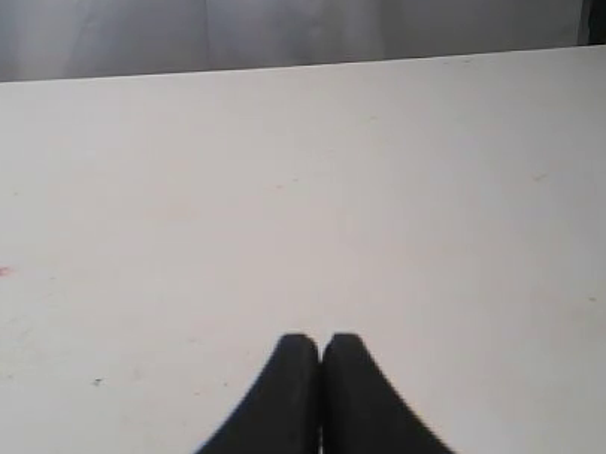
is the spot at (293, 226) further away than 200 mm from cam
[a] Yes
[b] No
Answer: [a] Yes
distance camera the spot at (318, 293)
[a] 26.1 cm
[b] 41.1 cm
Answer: [b] 41.1 cm
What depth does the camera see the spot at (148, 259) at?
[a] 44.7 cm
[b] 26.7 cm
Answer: [a] 44.7 cm
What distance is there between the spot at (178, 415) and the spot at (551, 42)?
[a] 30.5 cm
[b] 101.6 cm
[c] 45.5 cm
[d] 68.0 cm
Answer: [d] 68.0 cm
